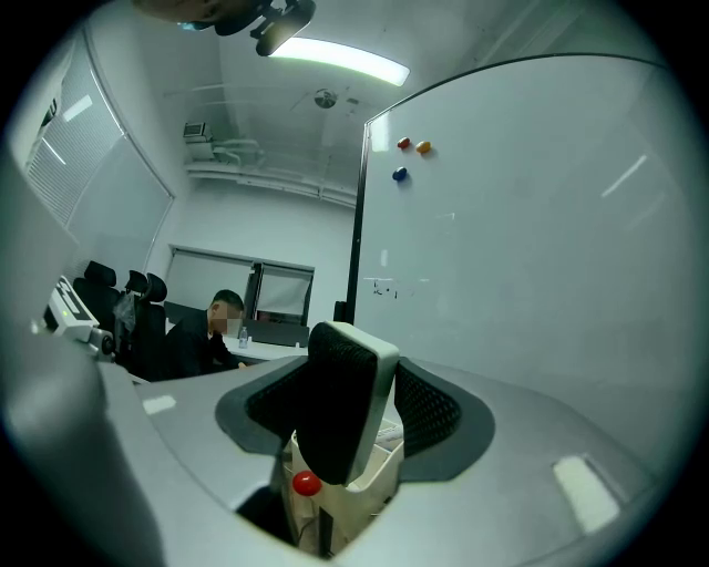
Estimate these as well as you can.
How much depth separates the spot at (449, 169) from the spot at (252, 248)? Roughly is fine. About 1.7 metres.
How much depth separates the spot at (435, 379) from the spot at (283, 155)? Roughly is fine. About 1.9 metres.
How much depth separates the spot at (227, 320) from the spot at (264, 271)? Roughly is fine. About 1.2 metres.
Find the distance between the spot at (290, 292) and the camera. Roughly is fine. About 2.2 metres.
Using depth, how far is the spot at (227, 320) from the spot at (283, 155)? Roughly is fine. About 2.4 metres.
